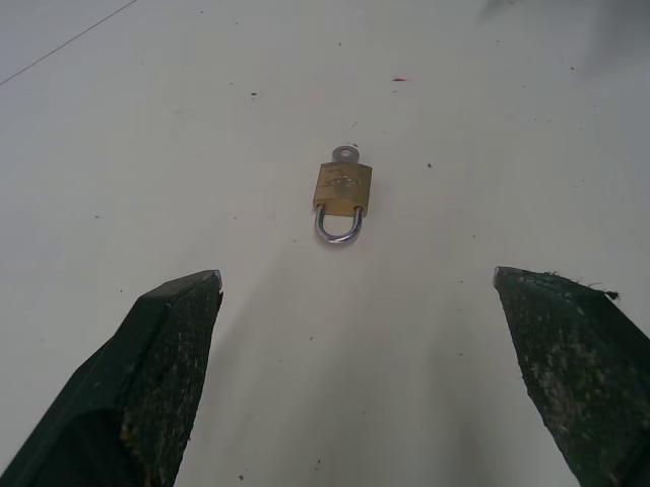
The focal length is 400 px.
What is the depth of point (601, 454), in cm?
6.5
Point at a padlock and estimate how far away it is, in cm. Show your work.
Location: (341, 195)
Endpoints: (314, 190), (368, 199)
Apparent span = √((368 - 314)² + (199 - 190)²) = 55 px
Real span ≈ 2.3 cm
Distance from the camera = focal length × real span / apparent span = 400 × 2.3 / 55 = 16.7 cm
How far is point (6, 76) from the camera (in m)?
0.233
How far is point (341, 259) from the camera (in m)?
0.157
